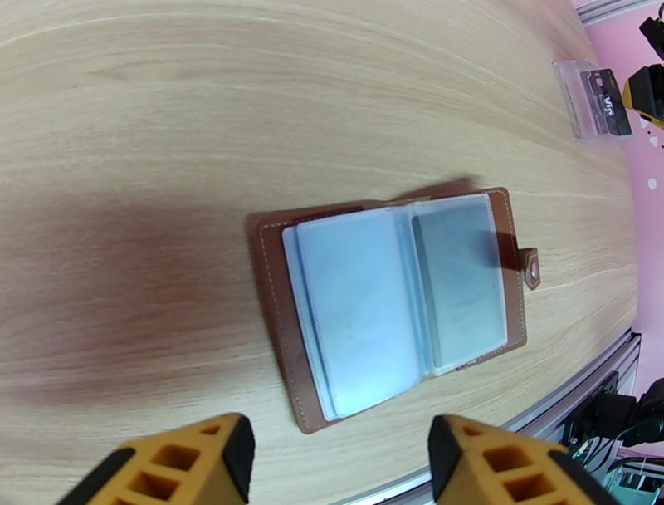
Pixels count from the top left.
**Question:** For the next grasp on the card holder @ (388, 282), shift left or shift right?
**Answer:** Right.

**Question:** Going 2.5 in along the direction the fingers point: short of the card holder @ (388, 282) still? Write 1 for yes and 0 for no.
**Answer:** 1

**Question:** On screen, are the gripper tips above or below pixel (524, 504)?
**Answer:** Above.

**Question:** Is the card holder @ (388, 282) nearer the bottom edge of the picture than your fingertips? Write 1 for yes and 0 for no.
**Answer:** 0.

